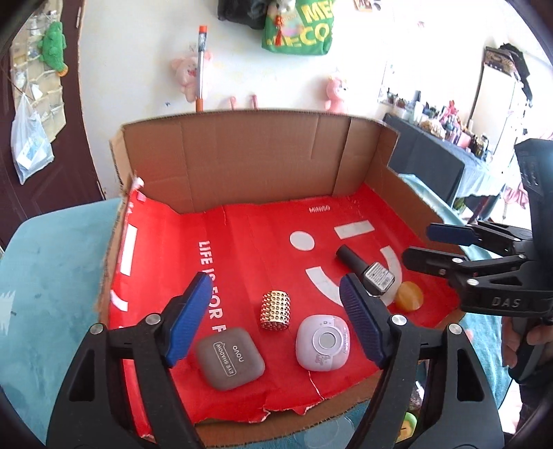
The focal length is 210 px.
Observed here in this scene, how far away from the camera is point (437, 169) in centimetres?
84.3

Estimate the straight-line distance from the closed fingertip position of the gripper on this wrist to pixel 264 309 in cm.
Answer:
5.7

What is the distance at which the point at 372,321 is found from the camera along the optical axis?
7.2cm

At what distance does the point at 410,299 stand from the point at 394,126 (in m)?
1.29

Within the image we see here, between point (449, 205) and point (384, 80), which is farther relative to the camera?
point (384, 80)

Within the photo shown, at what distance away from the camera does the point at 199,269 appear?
0.21 m

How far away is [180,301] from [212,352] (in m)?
0.09

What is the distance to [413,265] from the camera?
13.8cm

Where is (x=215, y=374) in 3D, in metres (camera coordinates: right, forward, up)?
(-0.044, 0.124, -0.116)

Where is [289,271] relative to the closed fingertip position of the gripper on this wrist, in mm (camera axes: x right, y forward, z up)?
(16, 94, -20)

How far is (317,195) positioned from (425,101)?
1.57 meters

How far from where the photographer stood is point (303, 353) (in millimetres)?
143

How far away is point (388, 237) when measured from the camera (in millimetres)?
282

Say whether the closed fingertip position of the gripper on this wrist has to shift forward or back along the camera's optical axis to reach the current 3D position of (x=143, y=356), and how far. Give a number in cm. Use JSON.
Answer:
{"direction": "back", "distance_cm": 8.1}

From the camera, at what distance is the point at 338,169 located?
30.3cm

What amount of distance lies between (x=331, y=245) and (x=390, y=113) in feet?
4.39

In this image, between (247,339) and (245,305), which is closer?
(247,339)

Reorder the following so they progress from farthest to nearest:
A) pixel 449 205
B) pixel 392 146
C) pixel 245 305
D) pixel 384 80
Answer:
pixel 384 80 > pixel 449 205 > pixel 392 146 > pixel 245 305

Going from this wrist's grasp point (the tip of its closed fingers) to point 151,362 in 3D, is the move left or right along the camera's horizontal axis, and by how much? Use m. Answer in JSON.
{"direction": "left", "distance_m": 0.039}

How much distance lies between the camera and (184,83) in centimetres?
73.7

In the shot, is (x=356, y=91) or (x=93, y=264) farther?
(x=356, y=91)

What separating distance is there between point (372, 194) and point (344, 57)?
3.378ft

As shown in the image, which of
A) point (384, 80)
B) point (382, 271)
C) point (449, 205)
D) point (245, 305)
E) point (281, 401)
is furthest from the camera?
point (384, 80)

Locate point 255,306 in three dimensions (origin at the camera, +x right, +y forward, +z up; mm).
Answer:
(-18, 188, -81)

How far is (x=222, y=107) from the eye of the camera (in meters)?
0.95

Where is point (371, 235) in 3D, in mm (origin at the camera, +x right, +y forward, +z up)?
(140, 286, -21)

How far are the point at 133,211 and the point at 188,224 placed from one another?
7.6 cm
